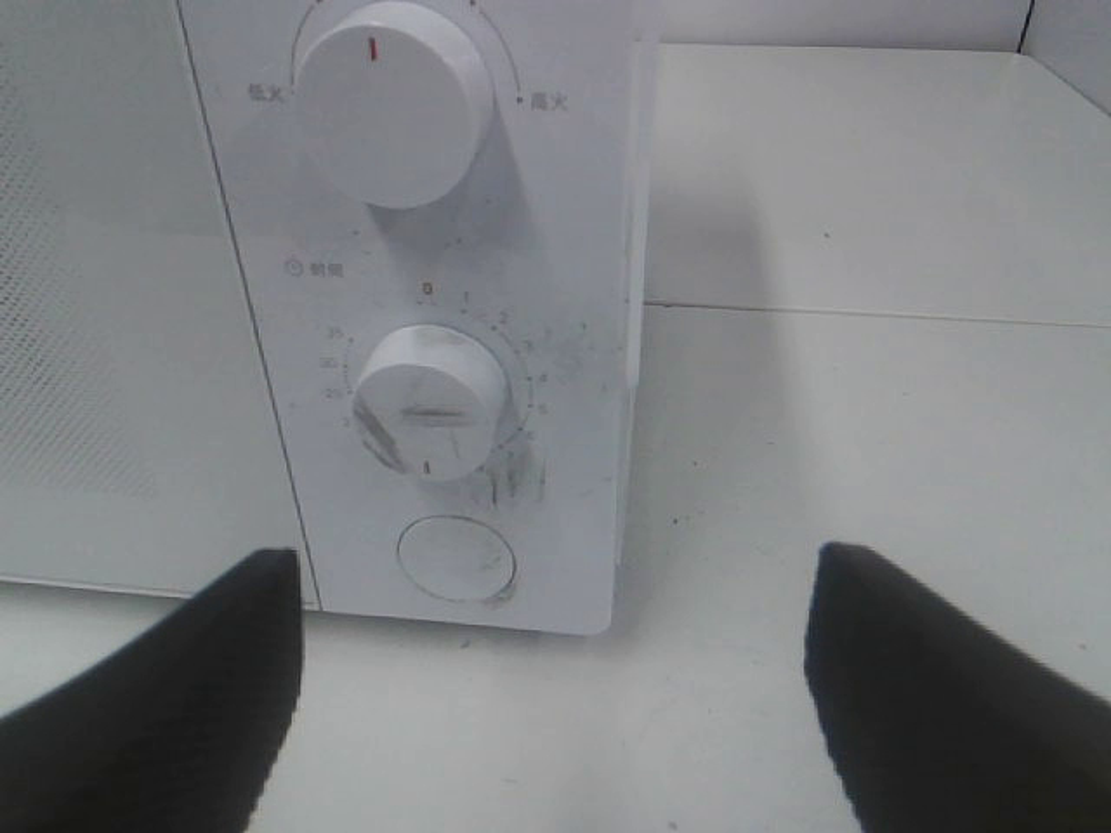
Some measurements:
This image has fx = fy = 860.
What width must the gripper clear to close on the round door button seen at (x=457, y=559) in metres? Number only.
0.035

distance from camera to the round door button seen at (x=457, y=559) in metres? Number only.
0.257

